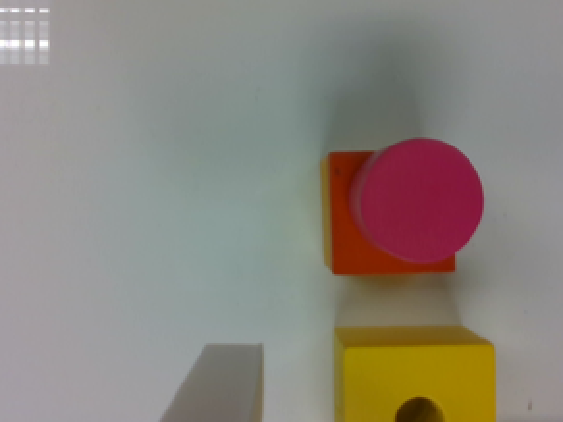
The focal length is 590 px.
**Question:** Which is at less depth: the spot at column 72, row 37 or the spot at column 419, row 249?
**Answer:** Out of the spot at column 72, row 37 and the spot at column 419, row 249, closest to the camera is the spot at column 419, row 249.

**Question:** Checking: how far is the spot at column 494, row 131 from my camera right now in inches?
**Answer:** Seen from the camera, the spot at column 494, row 131 lies at a depth of 8.6 inches.

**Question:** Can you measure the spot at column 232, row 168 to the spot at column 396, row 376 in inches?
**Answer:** The actual distance between the spot at column 232, row 168 and the spot at column 396, row 376 is close to 3.6 inches.

